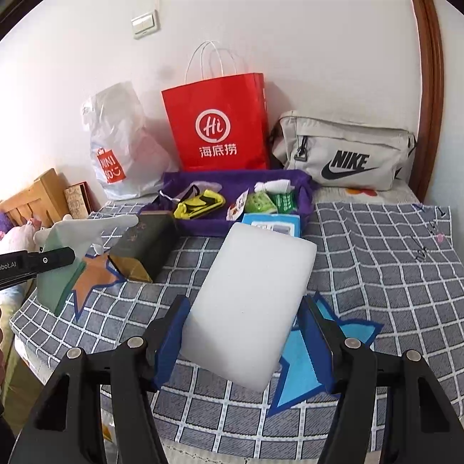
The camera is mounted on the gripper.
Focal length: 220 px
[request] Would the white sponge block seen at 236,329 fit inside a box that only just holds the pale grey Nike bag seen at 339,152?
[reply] Yes.
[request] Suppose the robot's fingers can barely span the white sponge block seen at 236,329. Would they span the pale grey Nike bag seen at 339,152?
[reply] No.
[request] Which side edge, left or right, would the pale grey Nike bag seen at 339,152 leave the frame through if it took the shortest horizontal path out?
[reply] Right.
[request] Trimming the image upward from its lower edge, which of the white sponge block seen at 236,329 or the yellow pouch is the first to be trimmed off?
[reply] The white sponge block.
